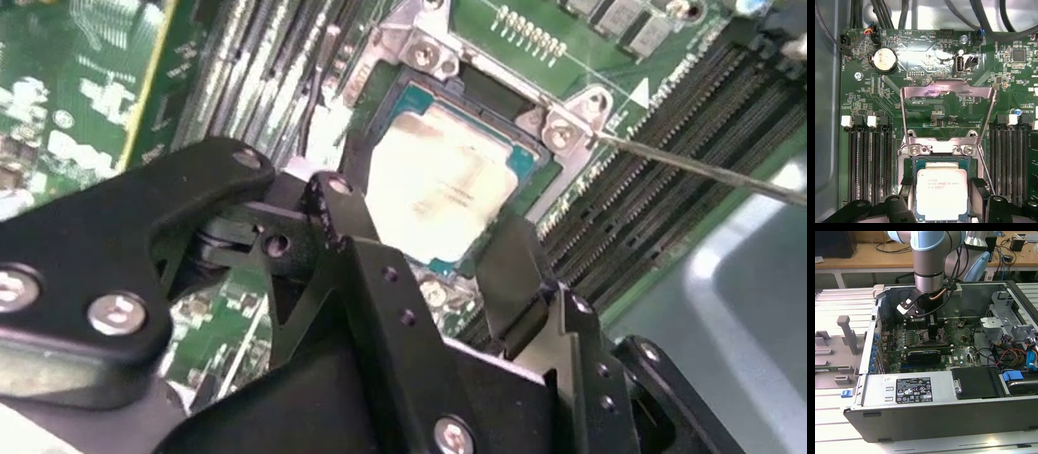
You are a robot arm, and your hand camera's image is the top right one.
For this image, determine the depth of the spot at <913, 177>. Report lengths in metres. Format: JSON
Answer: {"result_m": 0.149}
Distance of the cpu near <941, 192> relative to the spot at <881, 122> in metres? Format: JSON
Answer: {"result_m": 0.078}
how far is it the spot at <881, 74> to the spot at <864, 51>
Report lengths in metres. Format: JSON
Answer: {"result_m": 0.026}
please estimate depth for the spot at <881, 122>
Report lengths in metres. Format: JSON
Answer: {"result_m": 0.149}
